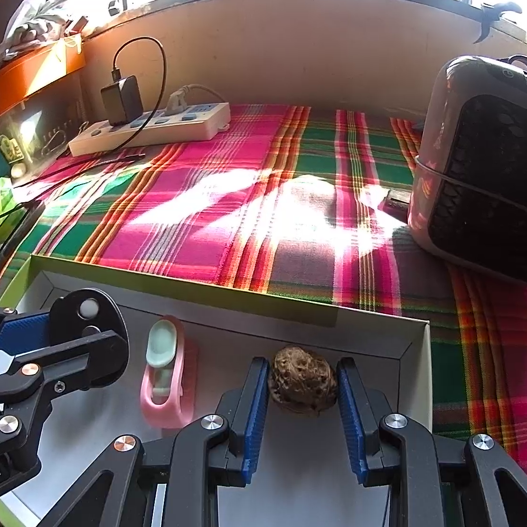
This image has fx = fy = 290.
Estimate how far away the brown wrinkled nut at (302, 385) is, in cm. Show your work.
Actual span ≈ 2.4 cm
Edge pixels: (298, 412), (308, 351)
Span in the image = √((308 − 298)² + (412 − 351)²) = 62 px
Distance = focal length × actual span ÷ span in the image = 290 × 2.4 ÷ 62 = 11.2 cm
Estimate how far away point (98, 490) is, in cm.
4.8
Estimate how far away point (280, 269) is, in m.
0.17
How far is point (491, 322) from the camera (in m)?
0.15
